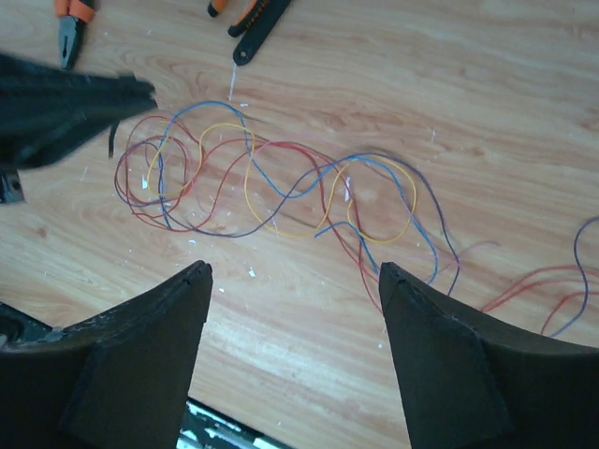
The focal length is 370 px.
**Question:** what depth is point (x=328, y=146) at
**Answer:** 15.8 in.

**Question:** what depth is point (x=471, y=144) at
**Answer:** 14.4 in.

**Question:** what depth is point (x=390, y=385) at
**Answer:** 15.1 in.

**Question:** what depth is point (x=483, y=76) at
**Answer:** 14.4 in.

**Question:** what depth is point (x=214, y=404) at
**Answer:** 17.0 in.

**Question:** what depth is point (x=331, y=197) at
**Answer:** 15.7 in.

